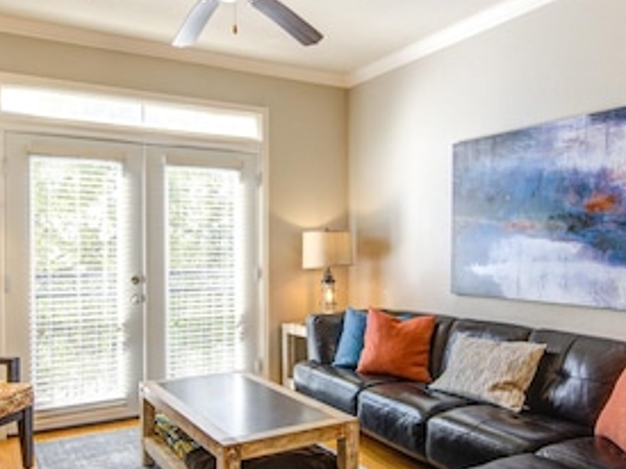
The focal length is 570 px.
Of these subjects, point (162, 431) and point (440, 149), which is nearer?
point (162, 431)

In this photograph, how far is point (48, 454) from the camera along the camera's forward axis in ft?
10.9

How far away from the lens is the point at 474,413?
2.83 metres

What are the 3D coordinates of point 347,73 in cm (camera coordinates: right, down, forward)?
(29, -140, 507)

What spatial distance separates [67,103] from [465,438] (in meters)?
3.33

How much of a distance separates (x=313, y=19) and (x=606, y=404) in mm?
2830

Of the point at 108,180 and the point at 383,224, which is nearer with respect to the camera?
the point at 108,180

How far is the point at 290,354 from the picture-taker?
4688mm

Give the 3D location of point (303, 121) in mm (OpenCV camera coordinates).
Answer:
(-88, -960, 4925)

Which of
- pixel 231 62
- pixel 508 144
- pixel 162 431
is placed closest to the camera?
pixel 162 431

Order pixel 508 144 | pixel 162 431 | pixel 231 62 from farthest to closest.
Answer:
pixel 231 62 → pixel 508 144 → pixel 162 431

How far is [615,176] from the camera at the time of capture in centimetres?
300

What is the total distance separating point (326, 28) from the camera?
4.01m

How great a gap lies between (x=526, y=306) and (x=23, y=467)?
305 centimetres

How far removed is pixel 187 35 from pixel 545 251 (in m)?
2.33

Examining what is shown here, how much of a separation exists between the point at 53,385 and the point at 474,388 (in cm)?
276

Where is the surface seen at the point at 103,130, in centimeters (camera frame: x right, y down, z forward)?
(-149, -73, 400)

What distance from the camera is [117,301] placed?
13.3ft

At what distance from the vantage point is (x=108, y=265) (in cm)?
401

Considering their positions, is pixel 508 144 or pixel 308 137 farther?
pixel 308 137

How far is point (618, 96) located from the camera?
3.04 metres

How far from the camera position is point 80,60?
3993 mm

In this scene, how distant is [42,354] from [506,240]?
10.3ft
